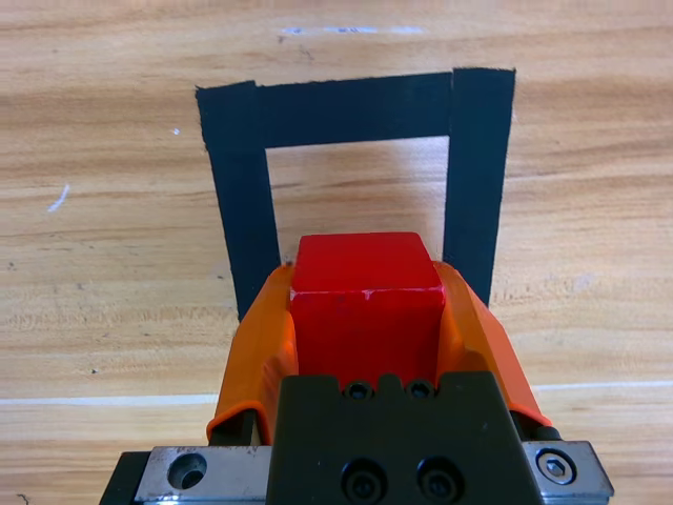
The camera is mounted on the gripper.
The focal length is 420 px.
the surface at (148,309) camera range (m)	0.171
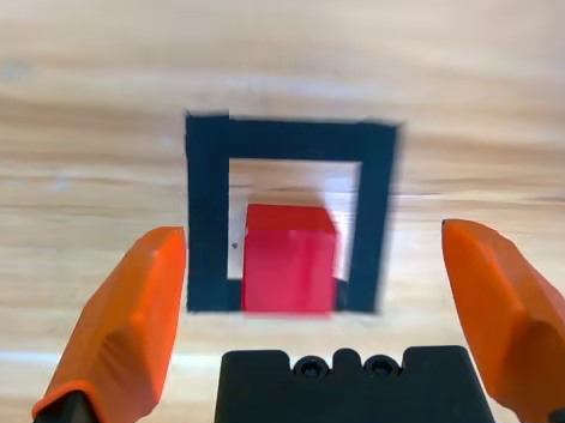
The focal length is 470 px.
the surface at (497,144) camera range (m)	0.231
